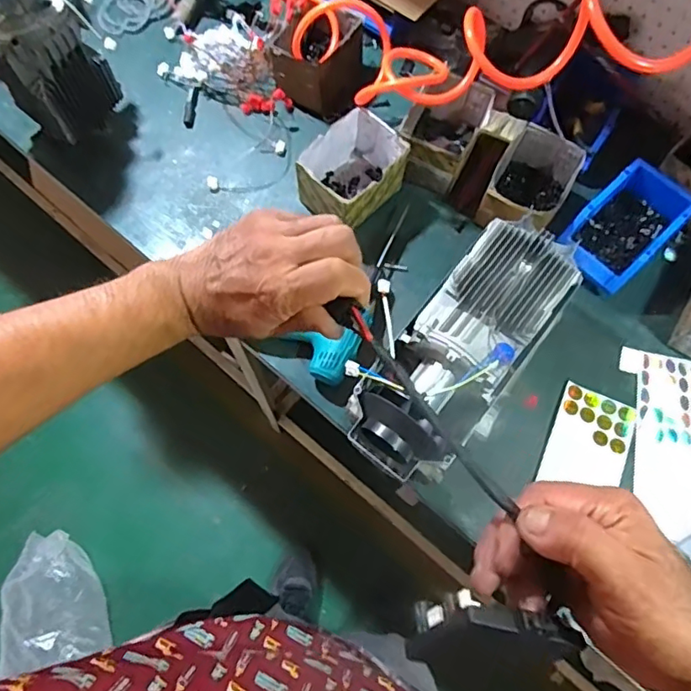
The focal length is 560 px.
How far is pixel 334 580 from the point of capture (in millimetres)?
1427

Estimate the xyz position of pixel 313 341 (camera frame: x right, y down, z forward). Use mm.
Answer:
(-44, -5, 787)

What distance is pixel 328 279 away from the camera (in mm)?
352

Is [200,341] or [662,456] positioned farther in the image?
[200,341]

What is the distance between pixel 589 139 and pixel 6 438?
0.914 m

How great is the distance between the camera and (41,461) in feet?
4.622

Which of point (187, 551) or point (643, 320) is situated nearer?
point (643, 320)

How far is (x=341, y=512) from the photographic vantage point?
4.758ft

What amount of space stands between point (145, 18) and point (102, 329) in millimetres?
948

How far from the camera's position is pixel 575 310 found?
32.98 inches

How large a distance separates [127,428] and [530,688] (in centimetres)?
117.3

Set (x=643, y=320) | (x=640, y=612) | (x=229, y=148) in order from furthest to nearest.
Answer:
1. (x=229, y=148)
2. (x=643, y=320)
3. (x=640, y=612)

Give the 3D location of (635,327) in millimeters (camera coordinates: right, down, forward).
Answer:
(428, -27, 830)

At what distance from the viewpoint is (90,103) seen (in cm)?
90.0

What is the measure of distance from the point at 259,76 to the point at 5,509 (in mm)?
1187

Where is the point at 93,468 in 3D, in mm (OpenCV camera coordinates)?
(-651, 318, 1450)

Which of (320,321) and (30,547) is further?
(30,547)

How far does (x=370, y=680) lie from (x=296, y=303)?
264 millimetres

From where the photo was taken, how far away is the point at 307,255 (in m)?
0.367

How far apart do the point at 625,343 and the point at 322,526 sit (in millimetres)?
917

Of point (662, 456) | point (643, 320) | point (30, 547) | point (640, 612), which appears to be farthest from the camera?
point (30, 547)

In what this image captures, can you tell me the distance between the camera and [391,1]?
94.3 cm

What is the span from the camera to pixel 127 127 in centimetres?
98.1
